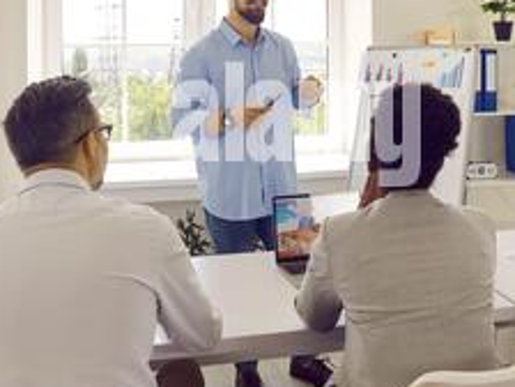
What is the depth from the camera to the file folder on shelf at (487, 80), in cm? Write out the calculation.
Edge pixels: (486, 47), (485, 112)
True size across the view ≈ 33.9 cm
Size in pixels = √((486 − 485)² + (112 − 47)²) = 65 px
Focal length ≈ 810 px
Depth = focal length × true size ÷ size in pixels = 810 × 33.9 ÷ 65 = 422.4 cm
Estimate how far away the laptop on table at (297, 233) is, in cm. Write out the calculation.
Edge pixels: (293, 194), (298, 273)
True size across the view ≈ 23.2 cm
Size in pixels = √((298 − 293)² + (273 − 194)²) = 79 px
Depth = focal length × true size ÷ size in pixels = 810 × 23.2 ÷ 79 = 237.9 cm
